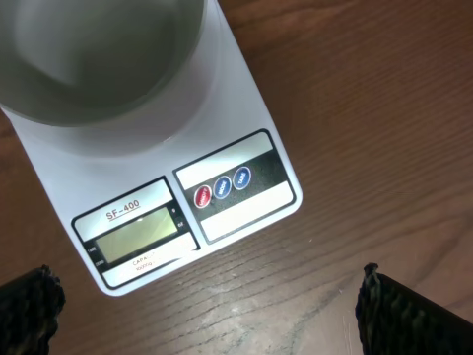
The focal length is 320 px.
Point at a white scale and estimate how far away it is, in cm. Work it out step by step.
Position in the image: (167, 187)
Edges: (54, 208), (263, 101)
Size in the image = √((263 − 54)² + (208 − 101)²) = 235 px
Real size ≈ 15.0 cm
Depth = focal length × real size ÷ size in the image = 320 × 15.0 ÷ 235 = 20.4 cm
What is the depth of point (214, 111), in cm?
20.5
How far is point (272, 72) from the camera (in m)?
0.230
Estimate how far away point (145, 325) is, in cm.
23.1
